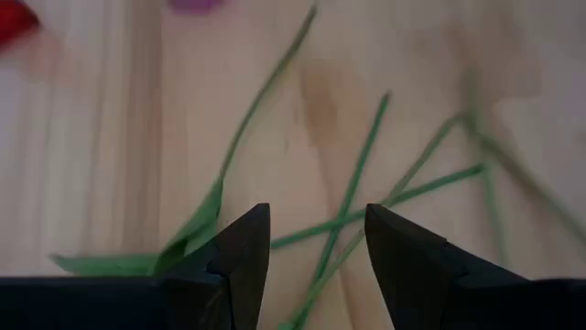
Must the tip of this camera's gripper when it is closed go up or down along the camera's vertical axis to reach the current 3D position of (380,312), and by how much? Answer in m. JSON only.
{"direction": "down", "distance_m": 0.067}

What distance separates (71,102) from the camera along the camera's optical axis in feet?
0.772

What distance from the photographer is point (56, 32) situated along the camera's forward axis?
0.855 feet

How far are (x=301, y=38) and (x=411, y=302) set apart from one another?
0.226 metres

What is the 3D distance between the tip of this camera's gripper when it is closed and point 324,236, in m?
0.087

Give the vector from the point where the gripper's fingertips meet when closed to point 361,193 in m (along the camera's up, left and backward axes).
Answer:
(0.001, -0.035, -0.092)

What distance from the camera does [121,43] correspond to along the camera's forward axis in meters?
0.253

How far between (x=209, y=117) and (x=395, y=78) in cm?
14.7

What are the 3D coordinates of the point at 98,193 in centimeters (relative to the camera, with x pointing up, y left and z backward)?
(-1.9, 14.0, -20.9)

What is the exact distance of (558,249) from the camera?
0.184 metres

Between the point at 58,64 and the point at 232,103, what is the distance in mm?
158

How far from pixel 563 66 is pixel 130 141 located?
33.9 centimetres

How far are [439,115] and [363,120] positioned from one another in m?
0.056

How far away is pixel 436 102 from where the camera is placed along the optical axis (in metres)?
0.223

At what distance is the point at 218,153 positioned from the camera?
21.6 cm

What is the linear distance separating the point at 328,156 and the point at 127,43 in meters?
0.199

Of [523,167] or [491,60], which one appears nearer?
[523,167]

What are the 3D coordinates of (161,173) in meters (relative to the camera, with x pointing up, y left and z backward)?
(-0.004, 0.096, -0.212)

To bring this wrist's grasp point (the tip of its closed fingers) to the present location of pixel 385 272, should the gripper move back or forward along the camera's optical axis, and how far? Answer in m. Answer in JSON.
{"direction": "back", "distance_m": 0.021}

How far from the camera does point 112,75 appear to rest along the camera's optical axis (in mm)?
243

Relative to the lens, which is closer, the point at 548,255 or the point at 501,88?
the point at 548,255

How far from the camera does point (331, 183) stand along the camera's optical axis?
20.4 cm

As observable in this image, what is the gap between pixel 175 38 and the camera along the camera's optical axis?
253 millimetres

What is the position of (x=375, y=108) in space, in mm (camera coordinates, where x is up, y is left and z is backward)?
(44, -61, -223)

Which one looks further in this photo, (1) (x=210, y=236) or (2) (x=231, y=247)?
(1) (x=210, y=236)

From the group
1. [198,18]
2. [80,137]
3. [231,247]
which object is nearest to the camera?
[231,247]

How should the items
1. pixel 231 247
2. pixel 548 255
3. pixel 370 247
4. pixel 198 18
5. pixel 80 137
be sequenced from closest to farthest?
pixel 231 247
pixel 370 247
pixel 548 255
pixel 80 137
pixel 198 18
